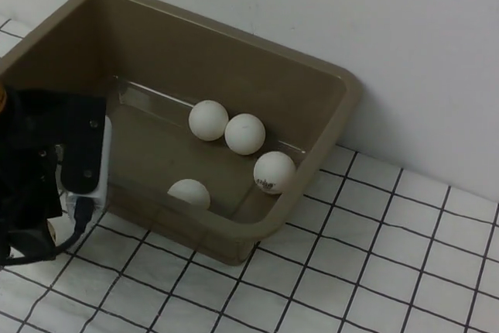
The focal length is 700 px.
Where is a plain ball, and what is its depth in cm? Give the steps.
Position in the image: (207, 117)
Edge pixels: (208, 100), (208, 140)
Span in the image = 140 - 100 = 40 px
Real span ≈ 4.0 cm
Depth = focal length · real span / span in the image = 700 · 4.0 / 40 = 70.0 cm
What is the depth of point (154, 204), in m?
0.56
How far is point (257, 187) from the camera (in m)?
0.69
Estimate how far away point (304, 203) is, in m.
0.68
